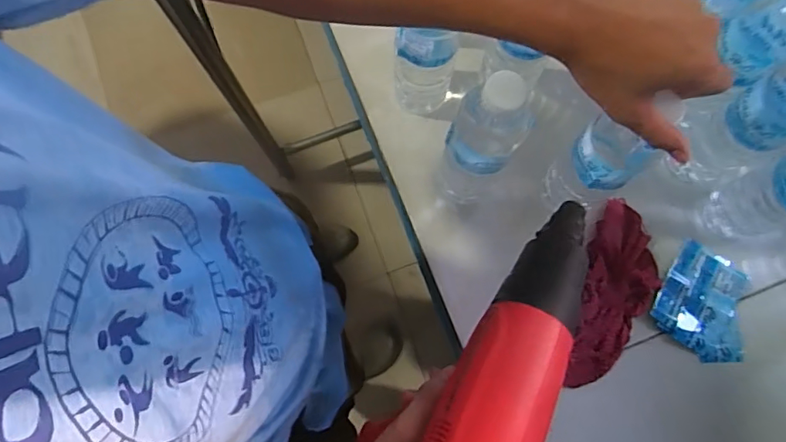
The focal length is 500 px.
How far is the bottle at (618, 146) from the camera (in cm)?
46.4
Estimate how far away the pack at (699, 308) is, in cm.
53.2
